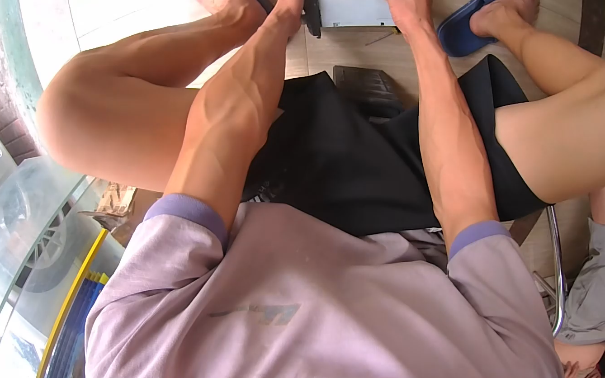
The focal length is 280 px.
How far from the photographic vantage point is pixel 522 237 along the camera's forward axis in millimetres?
912

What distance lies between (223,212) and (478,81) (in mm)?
396

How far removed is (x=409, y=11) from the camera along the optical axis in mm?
317

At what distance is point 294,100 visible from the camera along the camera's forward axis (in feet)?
1.183

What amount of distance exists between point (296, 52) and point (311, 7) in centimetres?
16.6

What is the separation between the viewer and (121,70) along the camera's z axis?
0.237 m

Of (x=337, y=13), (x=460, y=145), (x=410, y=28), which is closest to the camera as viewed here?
(x=460, y=145)

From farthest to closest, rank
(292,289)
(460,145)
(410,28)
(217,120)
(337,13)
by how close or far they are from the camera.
1. (337,13)
2. (410,28)
3. (460,145)
4. (217,120)
5. (292,289)

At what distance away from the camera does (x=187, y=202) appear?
20.2 centimetres

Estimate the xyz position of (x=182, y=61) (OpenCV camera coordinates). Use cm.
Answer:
(-15.7, -16.8, 31.4)

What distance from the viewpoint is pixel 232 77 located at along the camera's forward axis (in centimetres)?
27.3

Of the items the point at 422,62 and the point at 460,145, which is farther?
the point at 422,62

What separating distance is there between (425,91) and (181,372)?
39.8cm

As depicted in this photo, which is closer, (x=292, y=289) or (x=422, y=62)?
(x=292, y=289)

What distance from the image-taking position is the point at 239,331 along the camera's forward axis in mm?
173

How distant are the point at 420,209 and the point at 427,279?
10.4 centimetres

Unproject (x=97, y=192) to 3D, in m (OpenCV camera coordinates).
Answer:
(-0.865, 0.018, 0.936)

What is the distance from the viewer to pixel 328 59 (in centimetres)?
57.3

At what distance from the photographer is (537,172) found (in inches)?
9.06

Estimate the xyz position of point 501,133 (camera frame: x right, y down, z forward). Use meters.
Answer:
(0.248, -0.068, 0.275)

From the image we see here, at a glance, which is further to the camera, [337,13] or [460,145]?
[337,13]

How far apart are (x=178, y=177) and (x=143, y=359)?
0.148 meters

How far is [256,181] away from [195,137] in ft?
0.389
